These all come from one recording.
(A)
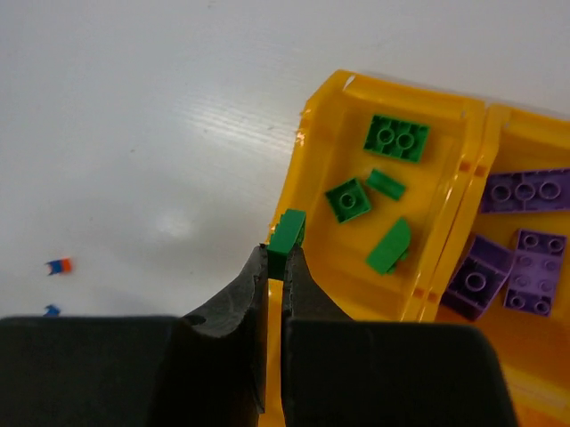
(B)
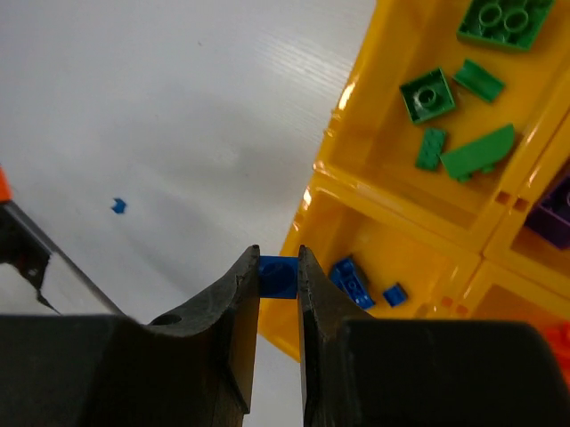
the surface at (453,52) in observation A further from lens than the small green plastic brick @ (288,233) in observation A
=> Yep.
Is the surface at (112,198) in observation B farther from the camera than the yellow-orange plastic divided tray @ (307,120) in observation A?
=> Yep.
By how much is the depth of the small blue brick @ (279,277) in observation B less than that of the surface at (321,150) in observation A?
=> 185 mm.
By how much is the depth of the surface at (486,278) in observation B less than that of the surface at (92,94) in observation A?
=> 212 mm.
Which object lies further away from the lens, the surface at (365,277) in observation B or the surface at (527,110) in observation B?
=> The surface at (365,277) in observation B.
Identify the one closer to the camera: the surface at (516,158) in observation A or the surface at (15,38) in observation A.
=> The surface at (516,158) in observation A.
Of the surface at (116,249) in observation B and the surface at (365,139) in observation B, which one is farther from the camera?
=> The surface at (116,249) in observation B.
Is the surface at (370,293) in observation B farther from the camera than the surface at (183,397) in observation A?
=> Yep.
